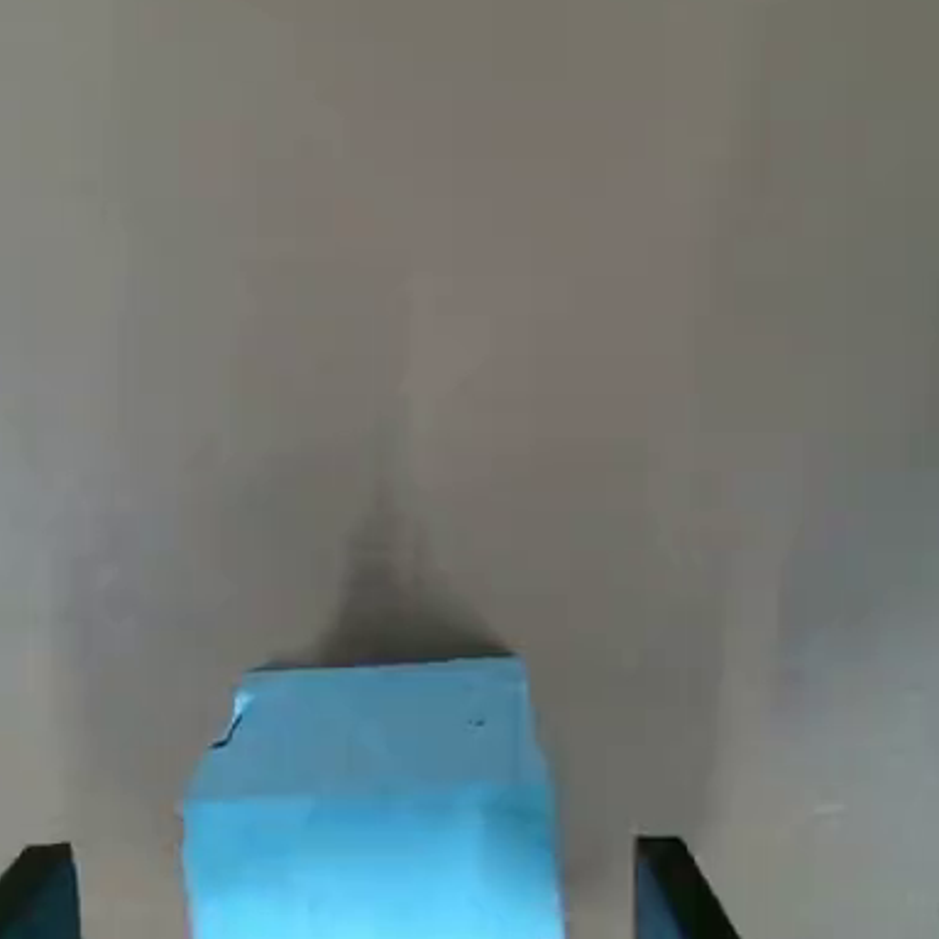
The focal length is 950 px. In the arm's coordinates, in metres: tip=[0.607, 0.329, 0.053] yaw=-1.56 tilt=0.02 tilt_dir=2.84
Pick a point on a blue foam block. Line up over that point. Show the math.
Blue foam block: pixel (377, 905)
Going straight down, the gripper lands at: (364, 846)
Offset right in the image ≈ 0.002 m
Offset up in the image ≈ -0.004 m
Image right, in the arm's axes = (cos(yaw), sin(yaw)) = (cos(-1.56), sin(-1.56)) = (0.011, -1.000)
Image up, in the arm's axes = (-sin(yaw), cos(yaw)) = (1.000, 0.011)
Move = offset right × image right + offset up × image up = 0.002 × (0.011, -1.000) + (-0.004) × (1.000, 0.011) = (-0.004, -0.002) m
Target = tip + move = (0.607, 0.329) + (-0.004, -0.002) = (0.603, 0.327) m
Distance to move = √((-0.004)² + (-0.002)²) = 0.004 m
Lined up already (within 0.02 m)? 0.004 < 0.02, so yes
